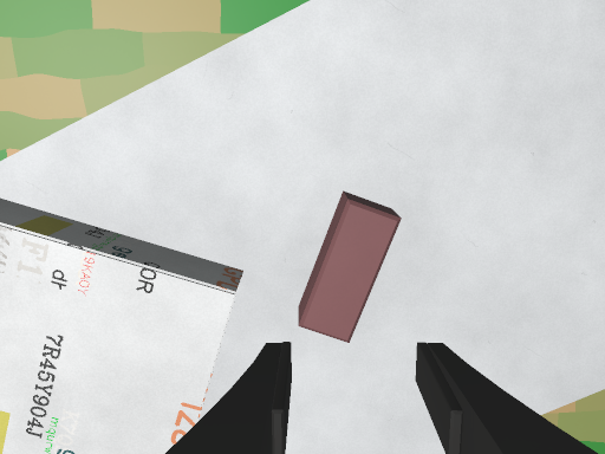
How far is it from the block at pixel (x=346, y=266) over to the spot at (x=244, y=69)? Tell me briefly.
Approximately 9.0 centimeters.
What is the depth value of the block at pixel (x=346, y=266)? Answer in a sentence.
The camera is 18.4 centimeters from the block at pixel (x=346, y=266).
Estimate the camera's range to the spot at (x=96, y=23). Tell me briefly.
About 18.6 centimeters.
i need the depth for the spot at (x=244, y=69)
Tell me briefly.
About 19.0 centimeters.
